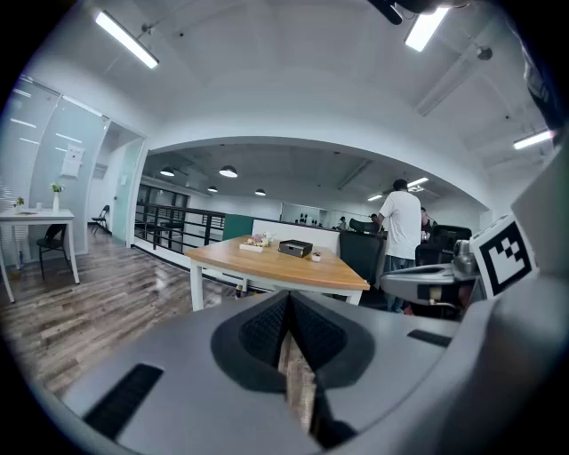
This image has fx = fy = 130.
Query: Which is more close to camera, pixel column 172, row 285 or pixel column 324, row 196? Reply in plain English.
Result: That would be pixel column 172, row 285.
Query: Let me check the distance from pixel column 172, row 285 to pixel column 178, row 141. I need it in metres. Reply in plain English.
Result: Close to 2.43 meters.
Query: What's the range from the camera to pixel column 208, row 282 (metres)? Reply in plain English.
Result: Maybe 1.63 meters.
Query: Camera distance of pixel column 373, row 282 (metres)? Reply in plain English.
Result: Estimated at 1.34 meters.
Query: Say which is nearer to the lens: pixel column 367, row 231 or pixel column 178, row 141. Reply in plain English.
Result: Pixel column 367, row 231 is closer to the camera.
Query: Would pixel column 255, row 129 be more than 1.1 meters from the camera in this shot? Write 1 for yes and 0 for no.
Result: 1
